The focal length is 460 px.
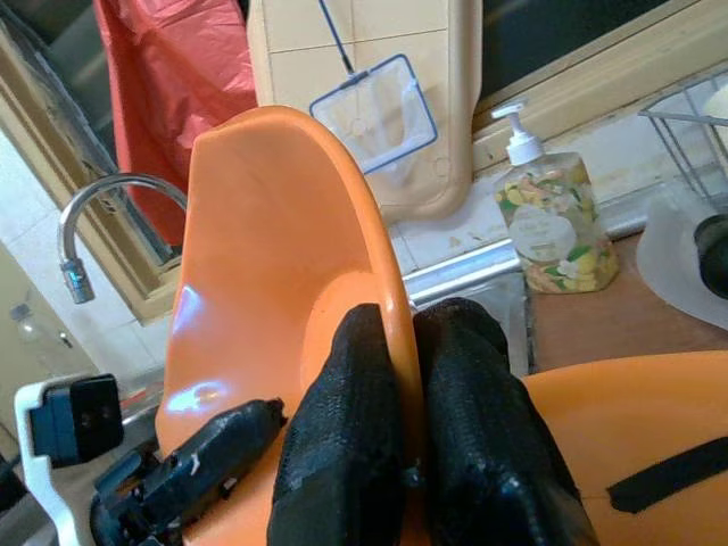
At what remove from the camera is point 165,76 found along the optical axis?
0.693 meters

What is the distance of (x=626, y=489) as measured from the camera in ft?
0.749

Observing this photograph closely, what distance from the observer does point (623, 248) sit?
46.2 centimetres

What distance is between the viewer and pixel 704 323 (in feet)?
1.033

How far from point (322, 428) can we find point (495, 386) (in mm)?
25

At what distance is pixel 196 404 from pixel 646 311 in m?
0.337

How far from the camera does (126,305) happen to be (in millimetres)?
849

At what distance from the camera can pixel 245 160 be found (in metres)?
0.162

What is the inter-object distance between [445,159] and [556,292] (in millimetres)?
205

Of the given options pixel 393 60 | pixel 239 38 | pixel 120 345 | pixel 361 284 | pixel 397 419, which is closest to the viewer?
pixel 397 419

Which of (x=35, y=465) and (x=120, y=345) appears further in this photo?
(x=120, y=345)

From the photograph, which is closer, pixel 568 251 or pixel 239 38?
pixel 568 251

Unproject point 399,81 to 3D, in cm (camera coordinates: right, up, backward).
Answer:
(4.1, 20.7, -50.3)

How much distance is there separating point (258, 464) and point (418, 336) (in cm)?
17.7

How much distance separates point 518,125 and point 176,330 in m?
0.346

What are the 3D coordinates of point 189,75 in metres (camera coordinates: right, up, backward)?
(-0.258, 0.287, -0.677)

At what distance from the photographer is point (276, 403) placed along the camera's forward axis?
8.80 inches

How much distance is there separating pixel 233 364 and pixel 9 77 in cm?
82.9

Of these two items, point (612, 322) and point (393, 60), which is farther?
point (393, 60)

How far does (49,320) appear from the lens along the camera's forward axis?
36.83 inches

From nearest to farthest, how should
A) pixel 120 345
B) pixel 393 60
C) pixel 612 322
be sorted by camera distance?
pixel 612 322, pixel 393 60, pixel 120 345

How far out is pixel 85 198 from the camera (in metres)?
0.561

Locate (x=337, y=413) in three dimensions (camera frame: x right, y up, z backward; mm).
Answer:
(-3, -20, -62)
